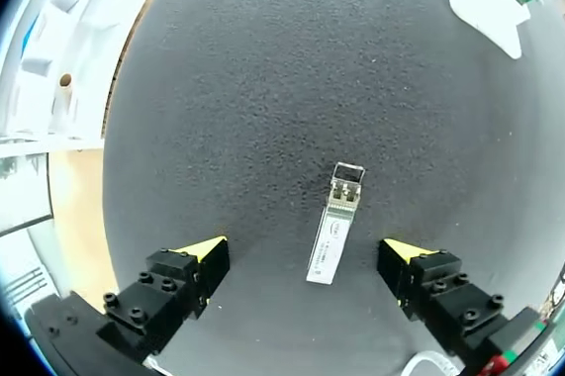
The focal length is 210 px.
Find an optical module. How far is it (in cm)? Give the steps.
Pixel: (335, 223)
Edges: (320, 220), (349, 228)
Size in the image = √((349 − 320)² + (228 − 220)²) = 30 px
Real size ≈ 1.5 cm
Distance = focal length × real size / size in the image = 210 × 1.5 / 30 = 10.5 cm
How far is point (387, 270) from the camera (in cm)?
9.2
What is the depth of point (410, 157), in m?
0.100
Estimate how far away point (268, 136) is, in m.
0.103
